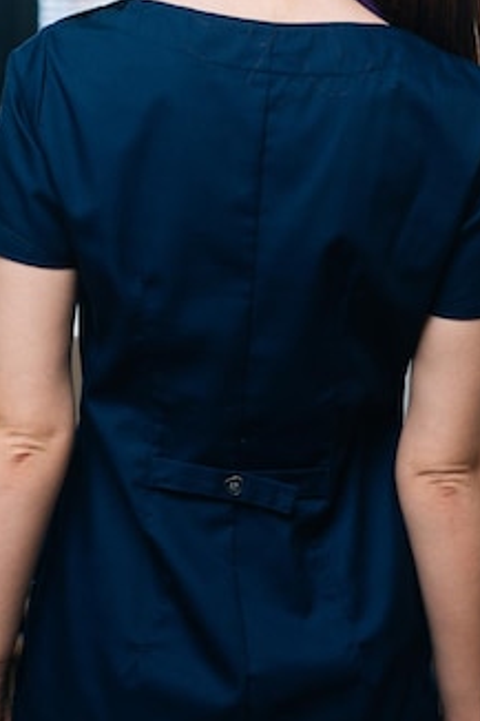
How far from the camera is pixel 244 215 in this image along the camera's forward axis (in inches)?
49.4

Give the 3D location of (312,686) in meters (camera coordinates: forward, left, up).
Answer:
(1.32, -0.05, -0.23)

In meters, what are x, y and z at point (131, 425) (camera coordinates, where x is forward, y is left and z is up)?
(1.31, 0.08, -0.05)

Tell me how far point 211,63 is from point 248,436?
0.87 ft

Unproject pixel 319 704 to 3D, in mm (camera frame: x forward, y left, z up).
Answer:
(1332, -57, -247)

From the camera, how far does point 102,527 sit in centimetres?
133

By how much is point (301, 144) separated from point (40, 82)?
0.19 meters

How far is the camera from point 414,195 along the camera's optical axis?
50.4 inches

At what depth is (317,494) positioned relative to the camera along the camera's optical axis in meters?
1.32

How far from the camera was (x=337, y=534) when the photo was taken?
52.6 inches

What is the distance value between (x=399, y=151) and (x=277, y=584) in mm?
319

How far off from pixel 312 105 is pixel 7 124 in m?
0.22

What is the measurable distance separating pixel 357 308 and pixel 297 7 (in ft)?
0.71

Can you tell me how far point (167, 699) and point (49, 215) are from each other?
0.36 m

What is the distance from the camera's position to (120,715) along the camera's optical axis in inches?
52.5

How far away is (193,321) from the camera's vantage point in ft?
4.19

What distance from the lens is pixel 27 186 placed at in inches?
50.2

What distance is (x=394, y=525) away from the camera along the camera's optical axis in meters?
1.36
